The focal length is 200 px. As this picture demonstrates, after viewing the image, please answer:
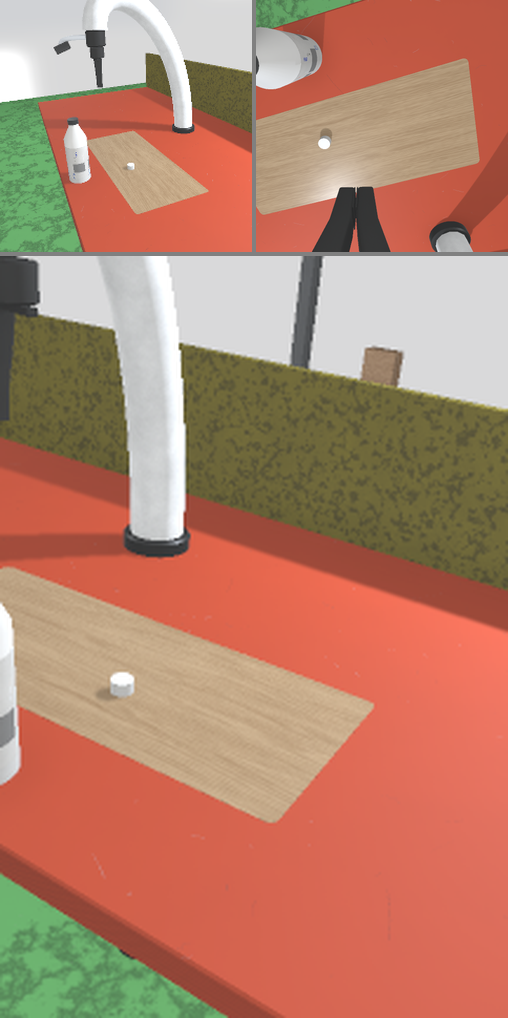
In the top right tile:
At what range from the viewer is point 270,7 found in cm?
96.0

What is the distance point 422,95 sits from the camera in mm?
361

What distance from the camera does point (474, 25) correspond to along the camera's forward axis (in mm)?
326

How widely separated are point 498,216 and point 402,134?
12.06 inches

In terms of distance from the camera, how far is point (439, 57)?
340mm

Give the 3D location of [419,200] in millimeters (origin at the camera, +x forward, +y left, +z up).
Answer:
(445, -82, -163)

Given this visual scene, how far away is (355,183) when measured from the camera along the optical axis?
1.381 ft

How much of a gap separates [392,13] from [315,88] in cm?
17.5

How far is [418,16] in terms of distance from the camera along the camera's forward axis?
31.5 centimetres

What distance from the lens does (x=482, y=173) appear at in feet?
1.402

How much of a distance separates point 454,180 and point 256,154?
408 millimetres

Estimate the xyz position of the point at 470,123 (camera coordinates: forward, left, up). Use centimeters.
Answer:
(38.6, -16.5, 0.4)

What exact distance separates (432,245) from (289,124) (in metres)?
0.414

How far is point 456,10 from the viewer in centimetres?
31.6

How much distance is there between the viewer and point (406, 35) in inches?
12.77

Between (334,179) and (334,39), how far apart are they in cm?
27.1

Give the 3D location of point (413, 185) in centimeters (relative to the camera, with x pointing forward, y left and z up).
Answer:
(43.0, -6.6, -12.7)
